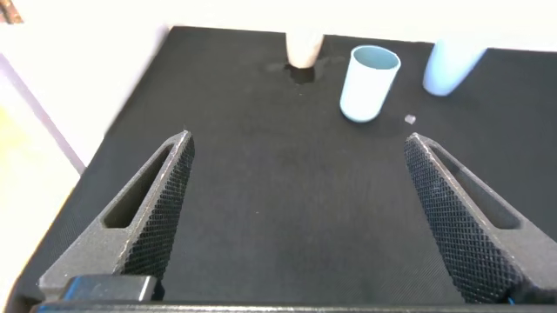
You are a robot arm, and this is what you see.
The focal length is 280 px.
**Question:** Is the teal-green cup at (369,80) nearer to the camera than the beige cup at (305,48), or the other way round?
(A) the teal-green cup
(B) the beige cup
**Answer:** A

